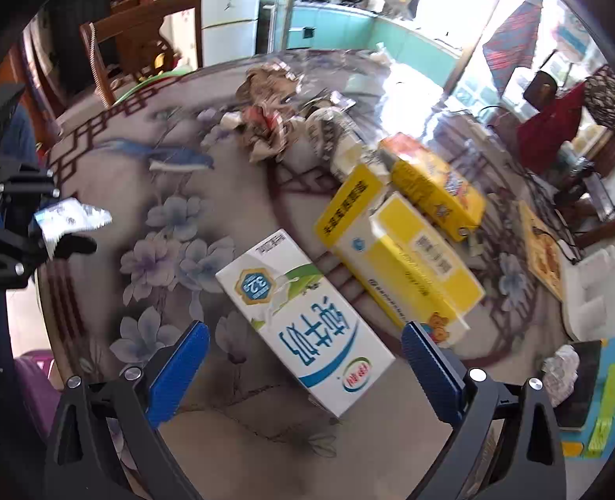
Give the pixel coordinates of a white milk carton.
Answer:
[305,319]

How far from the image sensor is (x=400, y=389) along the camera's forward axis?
15.5 cm

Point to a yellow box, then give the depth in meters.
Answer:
[411, 268], 0.157 meters

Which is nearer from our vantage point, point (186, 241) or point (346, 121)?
point (186, 241)

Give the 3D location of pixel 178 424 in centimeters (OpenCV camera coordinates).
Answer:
(-9.1, 12.1, 11.8)

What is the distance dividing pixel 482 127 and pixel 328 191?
457 millimetres

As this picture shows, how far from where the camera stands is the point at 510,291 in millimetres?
218

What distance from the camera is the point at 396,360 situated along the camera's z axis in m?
0.165

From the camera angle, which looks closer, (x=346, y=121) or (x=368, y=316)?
(x=368, y=316)

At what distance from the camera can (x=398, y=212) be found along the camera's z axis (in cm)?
18.2

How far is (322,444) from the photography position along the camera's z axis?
0.129m

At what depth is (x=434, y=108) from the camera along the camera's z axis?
390 mm

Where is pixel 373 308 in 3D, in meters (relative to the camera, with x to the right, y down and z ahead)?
(0.053, 0.046, 0.182)

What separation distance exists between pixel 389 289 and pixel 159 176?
23.8 centimetres

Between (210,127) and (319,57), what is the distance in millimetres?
356

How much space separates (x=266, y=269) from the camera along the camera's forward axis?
0.140 m

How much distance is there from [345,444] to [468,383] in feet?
0.398

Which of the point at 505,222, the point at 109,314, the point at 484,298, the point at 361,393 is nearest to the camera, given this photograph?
the point at 361,393

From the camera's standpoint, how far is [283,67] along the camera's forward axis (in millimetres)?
247
